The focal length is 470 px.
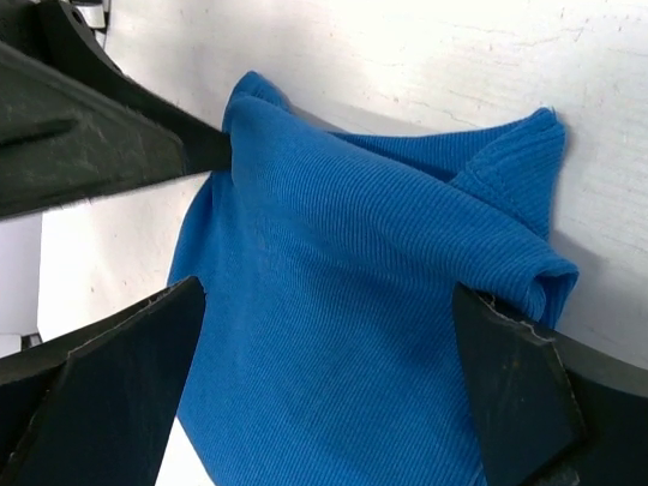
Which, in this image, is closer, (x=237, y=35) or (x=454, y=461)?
(x=454, y=461)

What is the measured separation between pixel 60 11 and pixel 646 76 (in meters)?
0.253

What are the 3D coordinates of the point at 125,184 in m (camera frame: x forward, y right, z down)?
(0.157, -0.065, -0.019)

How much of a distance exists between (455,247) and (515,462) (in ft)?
0.189

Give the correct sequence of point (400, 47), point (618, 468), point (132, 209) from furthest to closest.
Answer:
point (132, 209), point (400, 47), point (618, 468)

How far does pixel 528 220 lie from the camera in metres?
0.134

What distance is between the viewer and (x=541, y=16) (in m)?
0.137

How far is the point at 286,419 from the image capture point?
0.187m

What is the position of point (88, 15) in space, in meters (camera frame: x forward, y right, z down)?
(0.423, -0.210, -0.203)

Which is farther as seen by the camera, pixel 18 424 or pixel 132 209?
pixel 132 209

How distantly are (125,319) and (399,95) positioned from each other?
12.7 cm

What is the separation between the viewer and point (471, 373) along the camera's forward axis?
12.9cm

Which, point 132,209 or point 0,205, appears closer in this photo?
point 0,205

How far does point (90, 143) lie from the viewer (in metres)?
0.154

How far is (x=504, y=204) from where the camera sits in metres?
0.135

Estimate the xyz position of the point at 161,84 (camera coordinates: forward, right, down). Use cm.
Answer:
(35.0, -12.0, -11.7)

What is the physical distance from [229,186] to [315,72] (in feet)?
0.235

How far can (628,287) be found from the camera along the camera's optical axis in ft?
0.403

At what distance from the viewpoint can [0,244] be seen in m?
0.731

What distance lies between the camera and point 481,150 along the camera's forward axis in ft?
0.465

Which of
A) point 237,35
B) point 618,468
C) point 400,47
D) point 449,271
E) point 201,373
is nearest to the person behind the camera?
point 618,468

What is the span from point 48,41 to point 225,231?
0.129m

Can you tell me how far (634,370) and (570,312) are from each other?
2.35 inches
